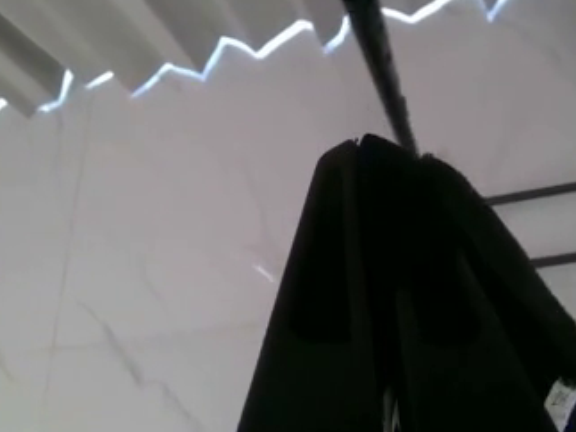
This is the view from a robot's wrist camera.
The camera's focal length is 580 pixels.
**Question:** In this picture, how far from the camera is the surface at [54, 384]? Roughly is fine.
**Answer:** roughly 133 cm

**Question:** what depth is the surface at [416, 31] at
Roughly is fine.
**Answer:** roughly 134 cm

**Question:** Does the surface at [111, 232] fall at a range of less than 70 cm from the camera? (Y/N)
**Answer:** N

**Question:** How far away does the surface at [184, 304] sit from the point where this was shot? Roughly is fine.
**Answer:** roughly 129 cm

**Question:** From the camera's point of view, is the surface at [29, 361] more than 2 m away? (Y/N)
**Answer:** N

